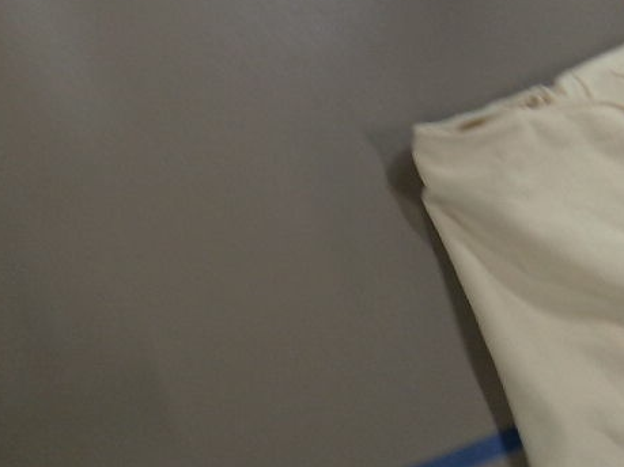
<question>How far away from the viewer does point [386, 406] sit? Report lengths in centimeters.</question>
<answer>roughly 27.6 centimeters</answer>
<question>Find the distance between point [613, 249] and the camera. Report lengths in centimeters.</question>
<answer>roughly 31.6 centimeters</answer>
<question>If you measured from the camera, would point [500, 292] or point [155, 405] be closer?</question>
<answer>point [155, 405]</answer>
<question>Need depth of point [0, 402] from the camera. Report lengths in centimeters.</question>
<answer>roughly 25.1 centimeters</answer>
